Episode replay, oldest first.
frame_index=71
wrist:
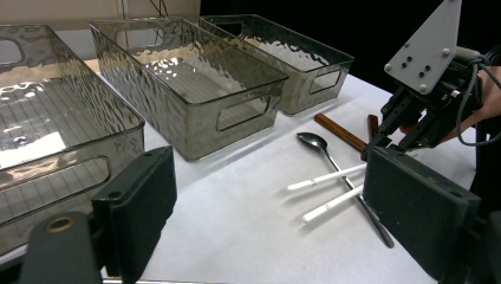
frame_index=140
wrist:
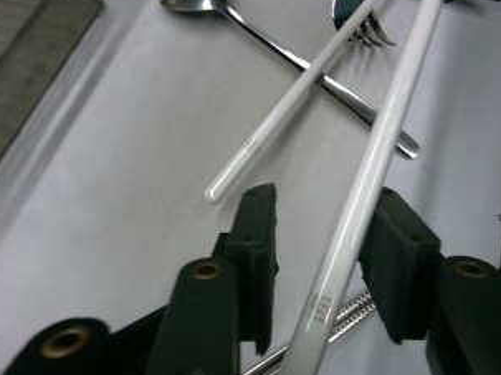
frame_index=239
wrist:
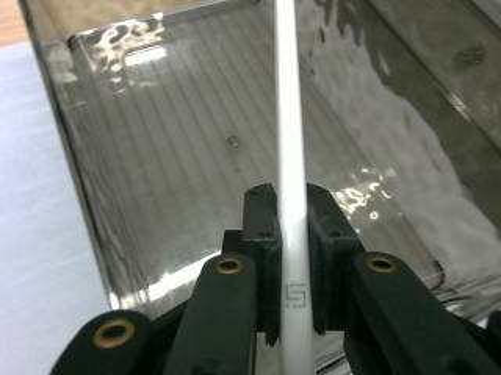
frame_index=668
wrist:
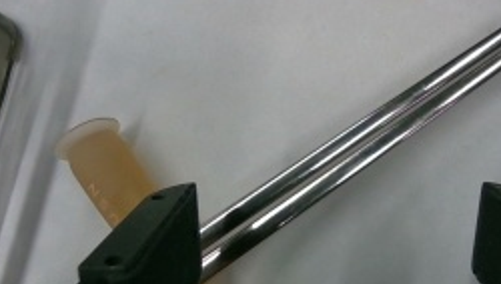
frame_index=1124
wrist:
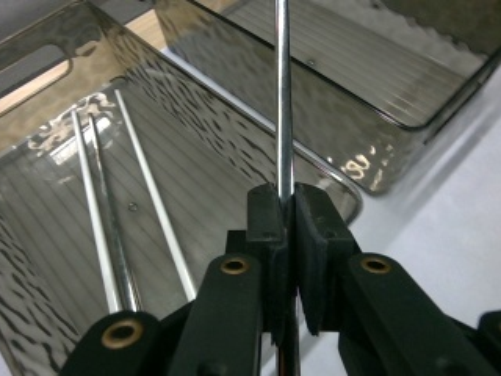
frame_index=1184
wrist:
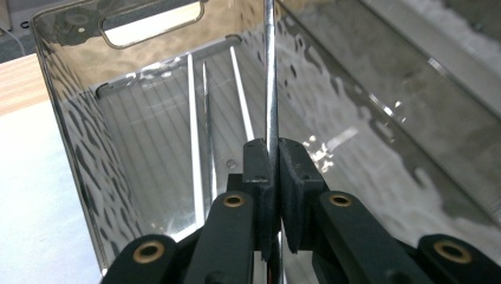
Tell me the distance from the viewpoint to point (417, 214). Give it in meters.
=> approx. 0.149 m
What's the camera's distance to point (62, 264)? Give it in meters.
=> approx. 0.166 m
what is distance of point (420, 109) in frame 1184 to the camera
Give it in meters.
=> approx. 0.174 m
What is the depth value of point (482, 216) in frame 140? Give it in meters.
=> approx. 0.147 m
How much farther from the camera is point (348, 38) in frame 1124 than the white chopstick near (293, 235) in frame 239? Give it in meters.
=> 0.235 m
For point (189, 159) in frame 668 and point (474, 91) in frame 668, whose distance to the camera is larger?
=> point (189, 159) in frame 668
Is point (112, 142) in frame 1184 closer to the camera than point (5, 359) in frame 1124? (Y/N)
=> N
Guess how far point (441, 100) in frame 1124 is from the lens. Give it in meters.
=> approx. 0.276 m
